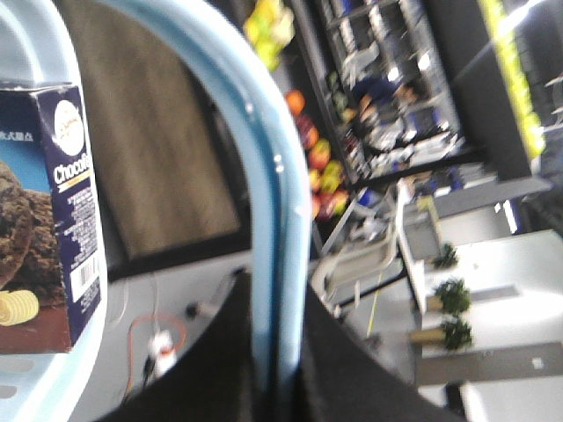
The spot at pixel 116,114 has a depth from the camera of 1.33 meters.
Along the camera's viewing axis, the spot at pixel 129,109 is 1.31 meters out.
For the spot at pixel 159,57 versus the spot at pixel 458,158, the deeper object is the spot at pixel 458,158.
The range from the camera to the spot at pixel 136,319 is 1.56 meters.
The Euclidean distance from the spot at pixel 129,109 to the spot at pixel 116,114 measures 0.05 meters.
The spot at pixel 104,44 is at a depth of 1.21 meters.
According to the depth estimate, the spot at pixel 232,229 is 1.30 meters from the camera.
